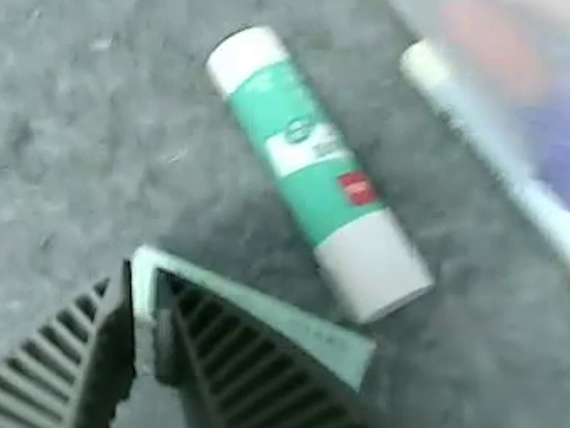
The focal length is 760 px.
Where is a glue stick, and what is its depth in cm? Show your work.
Location: (319, 176)
Edges: (225, 38), (399, 305)
Size in the image = sqrt((399 - 225)^2 + (305 - 38)^2) = 319 px
Physical size: about 8.1 cm
Distance from the camera = focal length * physical size / size in the image = 760 * 8.1 / 319 = 19.3 cm
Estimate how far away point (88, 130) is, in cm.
21.5
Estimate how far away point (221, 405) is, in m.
0.092
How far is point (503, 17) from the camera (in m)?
0.218
